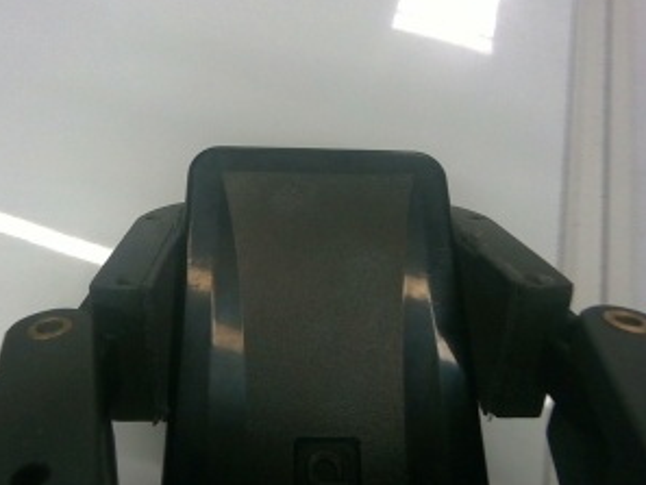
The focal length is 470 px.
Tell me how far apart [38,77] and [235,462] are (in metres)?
0.122

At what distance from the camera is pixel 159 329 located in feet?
0.244

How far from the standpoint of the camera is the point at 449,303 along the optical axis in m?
0.086

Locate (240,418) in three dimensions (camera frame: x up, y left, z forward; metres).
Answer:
(-0.029, 0.013, 0.075)

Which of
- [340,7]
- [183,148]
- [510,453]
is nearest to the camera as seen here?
[510,453]

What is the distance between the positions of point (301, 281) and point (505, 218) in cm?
7.5

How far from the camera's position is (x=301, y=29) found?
150 millimetres

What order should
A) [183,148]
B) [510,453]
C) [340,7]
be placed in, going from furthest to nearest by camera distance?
[340,7] → [183,148] → [510,453]

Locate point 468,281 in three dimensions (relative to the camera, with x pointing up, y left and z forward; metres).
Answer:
(-0.007, -0.026, 0.087)

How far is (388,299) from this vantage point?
85mm

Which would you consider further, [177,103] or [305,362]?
[177,103]

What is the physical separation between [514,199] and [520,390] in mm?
71

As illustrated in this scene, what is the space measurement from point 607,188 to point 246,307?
11.4cm

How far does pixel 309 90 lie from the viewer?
14.2 cm

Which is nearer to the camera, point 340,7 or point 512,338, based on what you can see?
point 512,338

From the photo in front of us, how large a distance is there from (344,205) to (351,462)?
0.147ft

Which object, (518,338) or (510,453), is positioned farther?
(510,453)

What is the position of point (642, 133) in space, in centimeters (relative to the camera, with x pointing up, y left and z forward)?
(3.3, -9.7, 15.5)

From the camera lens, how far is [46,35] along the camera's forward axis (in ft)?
0.446

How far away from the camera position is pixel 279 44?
0.481ft

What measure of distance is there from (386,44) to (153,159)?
8.2 cm

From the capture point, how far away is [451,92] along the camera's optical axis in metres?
0.149

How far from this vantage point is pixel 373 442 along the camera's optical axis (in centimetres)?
7.6
